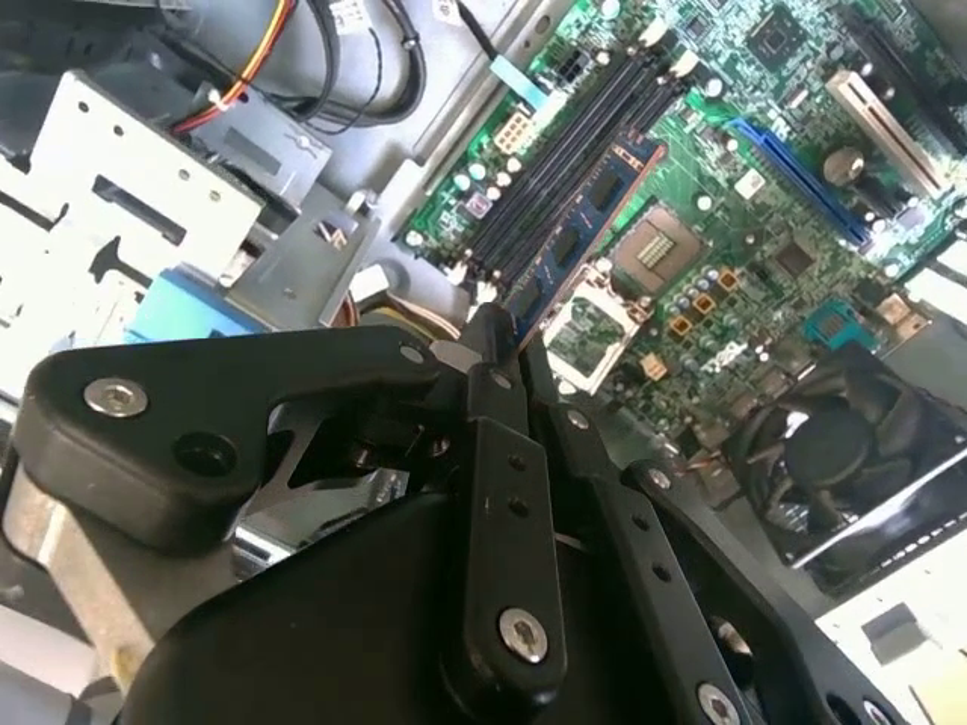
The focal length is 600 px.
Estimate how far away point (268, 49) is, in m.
0.243
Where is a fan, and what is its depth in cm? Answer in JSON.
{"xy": [824, 453], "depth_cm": 28.7}
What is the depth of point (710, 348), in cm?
36.2
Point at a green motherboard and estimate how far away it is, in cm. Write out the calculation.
Position in the image: (760, 252)
Opposite edges: (543, 50), (911, 335)
Apparent span = sqrt((911 - 543)^2 + (335 - 50)^2) = 465 px
True span: about 25.0 cm
Depth = focal length * true span / apparent span = 600 * 25.0 / 465 = 32.3 cm
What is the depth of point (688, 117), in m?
0.303
